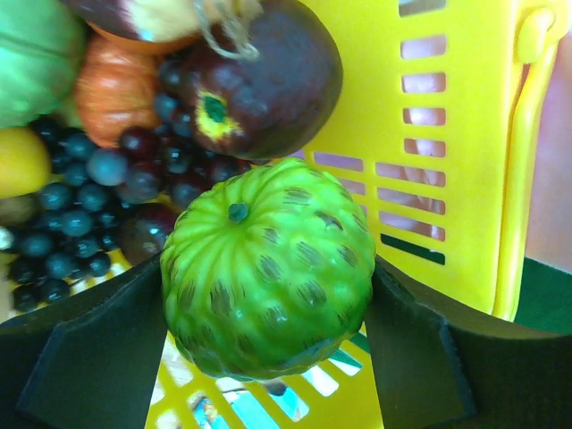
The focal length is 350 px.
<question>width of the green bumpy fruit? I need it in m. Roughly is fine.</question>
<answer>0.07 metres</answer>
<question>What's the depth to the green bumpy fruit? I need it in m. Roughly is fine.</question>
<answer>0.10 metres</answer>
